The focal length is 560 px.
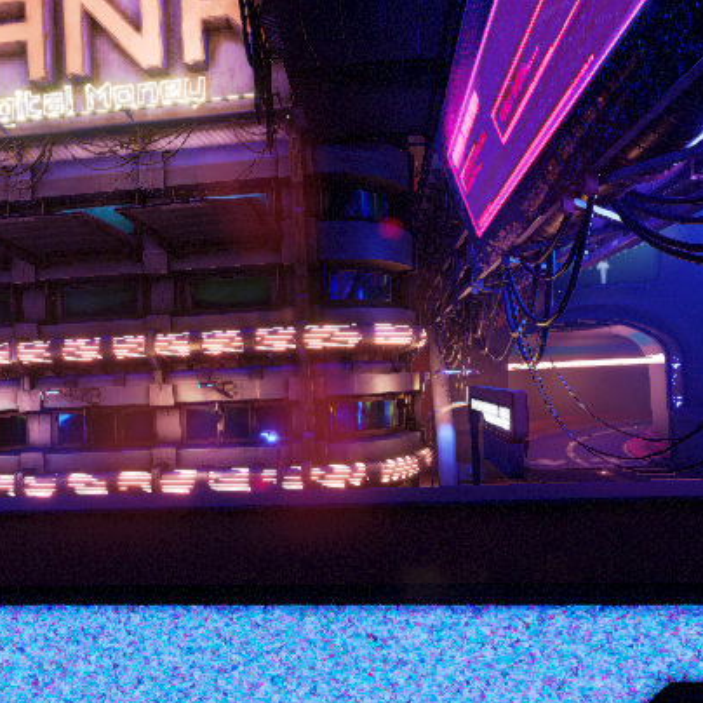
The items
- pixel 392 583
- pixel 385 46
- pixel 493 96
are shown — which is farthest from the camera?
pixel 385 46

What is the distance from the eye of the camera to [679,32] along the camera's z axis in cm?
612

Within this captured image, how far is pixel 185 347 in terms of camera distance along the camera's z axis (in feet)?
60.9

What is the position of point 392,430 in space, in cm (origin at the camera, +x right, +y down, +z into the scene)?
(143, 298, 2066)

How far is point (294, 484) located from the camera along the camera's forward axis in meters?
18.2

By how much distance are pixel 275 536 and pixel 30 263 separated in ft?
68.4

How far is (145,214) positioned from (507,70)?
10401 mm

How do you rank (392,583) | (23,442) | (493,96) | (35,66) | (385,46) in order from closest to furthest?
1. (392,583)
2. (493,96)
3. (385,46)
4. (35,66)
5. (23,442)

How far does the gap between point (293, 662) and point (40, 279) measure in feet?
70.5

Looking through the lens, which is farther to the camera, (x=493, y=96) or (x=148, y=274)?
(x=148, y=274)

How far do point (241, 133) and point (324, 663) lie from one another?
784 inches

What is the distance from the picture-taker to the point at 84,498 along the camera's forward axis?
2011mm

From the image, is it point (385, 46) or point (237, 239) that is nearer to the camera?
point (385, 46)

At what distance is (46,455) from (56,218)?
8930 mm

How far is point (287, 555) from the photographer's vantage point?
1.78 meters

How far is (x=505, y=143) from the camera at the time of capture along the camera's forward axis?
1200 cm

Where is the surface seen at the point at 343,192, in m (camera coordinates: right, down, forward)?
(-0.37, -5.70, 20.38)

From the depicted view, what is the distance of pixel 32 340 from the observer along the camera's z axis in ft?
64.1

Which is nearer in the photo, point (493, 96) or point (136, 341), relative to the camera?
point (493, 96)

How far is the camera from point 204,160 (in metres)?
19.7

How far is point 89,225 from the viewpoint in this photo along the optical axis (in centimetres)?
1619

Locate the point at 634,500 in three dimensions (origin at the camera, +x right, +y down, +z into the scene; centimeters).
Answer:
(85, 46, 174)

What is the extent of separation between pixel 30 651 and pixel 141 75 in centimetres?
2074
